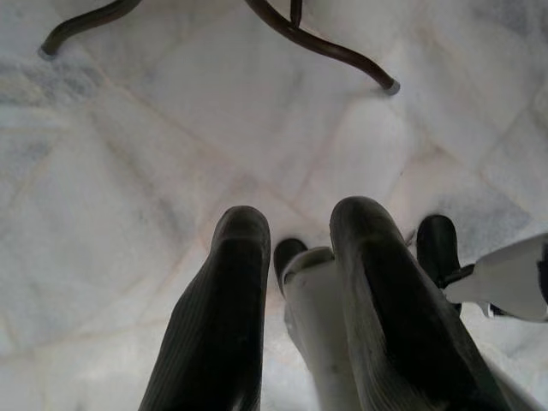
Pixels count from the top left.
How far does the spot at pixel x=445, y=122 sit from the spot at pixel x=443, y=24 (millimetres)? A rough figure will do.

around 190 mm

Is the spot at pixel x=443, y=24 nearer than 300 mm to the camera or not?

nope

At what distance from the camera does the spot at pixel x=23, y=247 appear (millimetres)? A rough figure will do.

around 630 mm

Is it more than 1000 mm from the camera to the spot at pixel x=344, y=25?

nope

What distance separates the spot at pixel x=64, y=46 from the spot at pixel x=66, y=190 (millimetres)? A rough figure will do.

around 268 mm

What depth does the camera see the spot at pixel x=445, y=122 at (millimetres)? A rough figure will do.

around 665 mm

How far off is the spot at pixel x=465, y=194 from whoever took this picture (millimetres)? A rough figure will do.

around 655 mm

